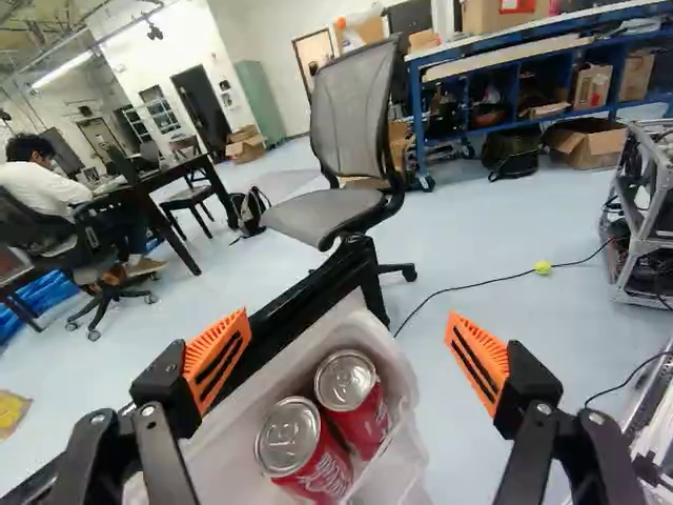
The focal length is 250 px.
Query: Could you work out the distance between pixel (290, 160) and pixel (521, 14)? [feet] A rough figure will do.
Result: 14 ft
Query: Does pixel (226, 243) sit beyond the 4 ft mark from the camera? (yes/no)
Result: yes
Query: For my depth test, please say which of pixel (484, 446) and pixel (521, 14) is the farther object.
Result: pixel (521, 14)
Query: Give me the range from the camera to pixel (178, 323). [feet] A rough figure will do.
Result: 5 ft
Query: Between pixel (585, 462) and pixel (290, 160), what's closest to the camera?
Result: pixel (585, 462)
Query: what's the real distance pixel (484, 446) to pixel (205, 195)
[feet] A rough figure will do.
Result: 9 ft
Query: From pixel (226, 243), how far is pixel (585, 462)? [feet] A rough figure will do.
Result: 9 ft
Query: How far back from the lens is pixel (205, 195)? [feet] A rough figure will do.
Result: 8 ft
